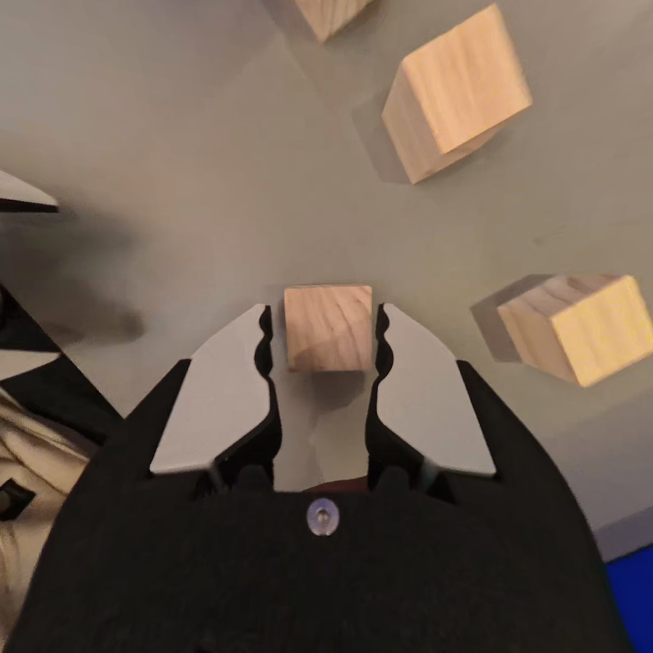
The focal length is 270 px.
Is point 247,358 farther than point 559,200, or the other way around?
point 559,200

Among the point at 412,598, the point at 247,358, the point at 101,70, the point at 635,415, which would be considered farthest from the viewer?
the point at 635,415

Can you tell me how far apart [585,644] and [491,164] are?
0.180m

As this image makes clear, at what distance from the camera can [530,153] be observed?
147mm

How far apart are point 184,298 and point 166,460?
0.117 metres

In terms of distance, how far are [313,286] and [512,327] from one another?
11.9cm

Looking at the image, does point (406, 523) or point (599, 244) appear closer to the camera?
point (406, 523)

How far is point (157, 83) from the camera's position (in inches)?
5.48

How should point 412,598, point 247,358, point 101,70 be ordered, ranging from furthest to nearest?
point 101,70 > point 247,358 > point 412,598

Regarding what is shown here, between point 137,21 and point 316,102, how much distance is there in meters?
0.093

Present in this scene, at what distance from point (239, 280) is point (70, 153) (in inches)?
4.22

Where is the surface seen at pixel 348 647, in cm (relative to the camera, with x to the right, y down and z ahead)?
(0.3, 4.3, 3.6)

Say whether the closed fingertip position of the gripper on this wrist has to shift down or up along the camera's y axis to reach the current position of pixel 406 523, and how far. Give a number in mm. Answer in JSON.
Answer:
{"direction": "down", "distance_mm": 44}

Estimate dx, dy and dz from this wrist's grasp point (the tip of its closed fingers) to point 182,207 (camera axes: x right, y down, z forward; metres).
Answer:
(-0.078, -0.056, 0.007)

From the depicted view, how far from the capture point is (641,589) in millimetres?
177

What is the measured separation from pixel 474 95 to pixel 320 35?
8.5 cm

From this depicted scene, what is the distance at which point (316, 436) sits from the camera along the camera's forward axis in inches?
6.92

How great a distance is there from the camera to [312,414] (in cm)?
17.3

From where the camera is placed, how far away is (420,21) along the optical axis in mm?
136

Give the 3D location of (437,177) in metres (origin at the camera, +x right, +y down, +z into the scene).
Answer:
(0.060, -0.081, 0.149)

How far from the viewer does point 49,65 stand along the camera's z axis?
137 mm

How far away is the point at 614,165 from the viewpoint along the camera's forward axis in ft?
0.487

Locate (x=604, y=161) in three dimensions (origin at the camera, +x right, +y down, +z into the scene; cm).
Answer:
(15.0, -8.9, 14.8)

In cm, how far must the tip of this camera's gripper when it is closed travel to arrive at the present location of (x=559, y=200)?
14.3

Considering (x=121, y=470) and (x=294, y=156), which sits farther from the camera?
(x=294, y=156)

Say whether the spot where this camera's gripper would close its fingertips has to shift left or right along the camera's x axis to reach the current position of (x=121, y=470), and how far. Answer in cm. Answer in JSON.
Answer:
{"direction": "left", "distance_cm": 4.4}

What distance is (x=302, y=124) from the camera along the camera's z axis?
144mm
